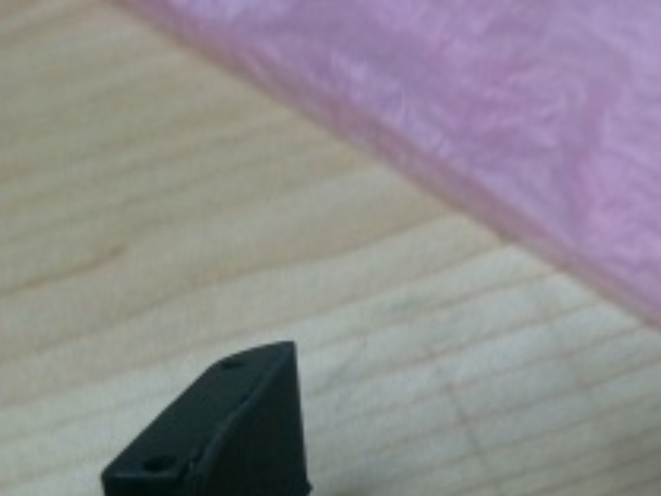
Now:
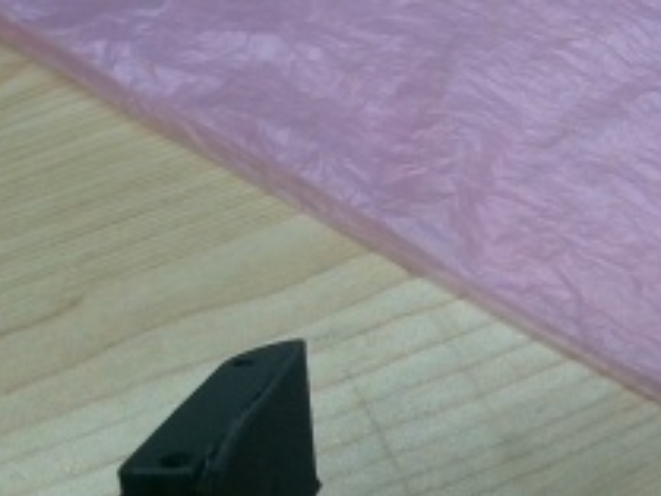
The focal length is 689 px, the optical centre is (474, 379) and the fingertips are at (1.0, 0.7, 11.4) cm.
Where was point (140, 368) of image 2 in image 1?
[190, 331]
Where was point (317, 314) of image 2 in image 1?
[395, 280]
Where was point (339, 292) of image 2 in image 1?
[421, 256]
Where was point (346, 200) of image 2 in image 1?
[432, 150]
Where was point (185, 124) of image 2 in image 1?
[246, 54]
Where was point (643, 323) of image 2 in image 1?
out of view
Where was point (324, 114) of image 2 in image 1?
[406, 49]
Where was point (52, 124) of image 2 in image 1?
[97, 48]
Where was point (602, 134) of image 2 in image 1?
out of view
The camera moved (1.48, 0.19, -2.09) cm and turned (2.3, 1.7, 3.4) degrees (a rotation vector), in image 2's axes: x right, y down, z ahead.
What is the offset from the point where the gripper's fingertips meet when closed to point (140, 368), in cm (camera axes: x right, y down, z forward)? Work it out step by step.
Match in image 1: (190, 331)
Lens distortion: small
With the camera's turn undone = (190, 331) rotated by (-2.3, -1.7, -3.4) degrees = (165, 376)
Disparity in x = 165 - 140 = 25 px
Pixels from centre = 165 - 474 = -309 px
Depth = (focal length * move right - pixels from centre * move ahead) / disparity = (689 * 1.48 - (-309) * (-2.09)) / 25 = (1019.72 - 645.81) / 25 = 373.91 / 25 = 15.0 cm
Right of the camera = (x - centre x) * depth / focal length = (140 - 474) * 15.0 / 689 = -7.3 cm
Down from the camera = (y - centre y) * depth / focal length = (368 - 379) * 15.0 / 689 = -0.2 cm
From the fingertips = (right, down, depth) - fingertips = (-7.3, -0.2, 15.0) - (1.0, 0.7, 11.4) = (-8.3, -0.9, 3.6) cm
Between the fingers? no
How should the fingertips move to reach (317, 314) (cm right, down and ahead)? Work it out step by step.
Match in image 1: (395, 280)
Lens distortion: small
With the camera's turn undone = (395, 280) rotated by (-2.3, -1.7, -3.4) degrees = (370, 313)
Disparity in x = 370 - 317 = 53 px
Pixels from centre = 370 - 474 = -104 px
Depth = (focal length * move right - pixels from centre * move ahead) / disparity = (689 * 1.48 - (-104) * (-2.09)) / 53 = (1019.72 - 217.36) / 53 = 802.36 / 53 = 15.1 cm
Right of the camera = (x - centre x) * depth / focal length = (317 - 474) * 15.1 / 689 = -3.4 cm
Down from the camera = (y - centre y) * depth / focal length = (314 - 379) * 15.1 / 689 = -1.4 cm
From the fingertips = (right, down, depth) - fingertips = (-3.4, -1.4, 15.1) - (1.0, 0.7, 11.4) = (-4.4, -2.1, 3.7) cm
Between the fingers? no
